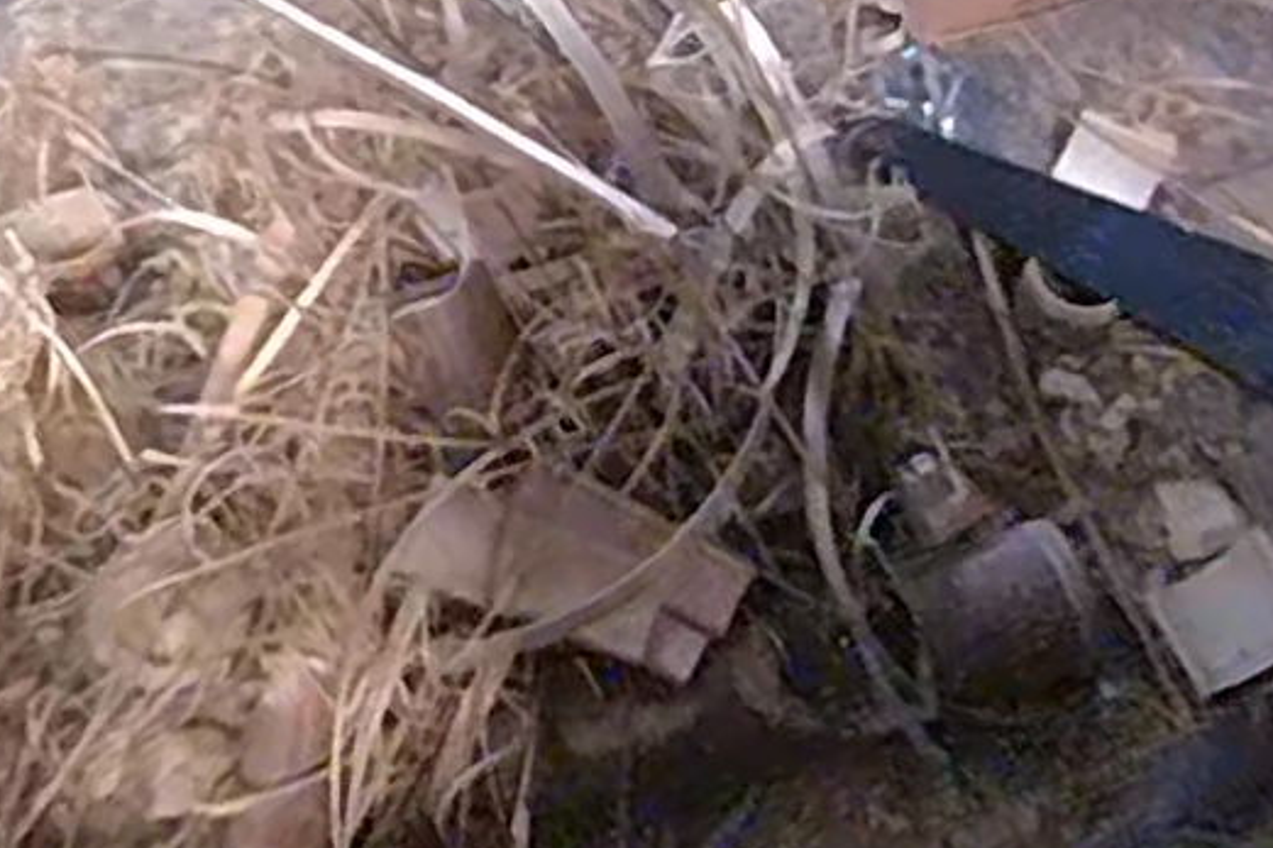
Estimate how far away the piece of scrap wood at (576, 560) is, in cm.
75.3
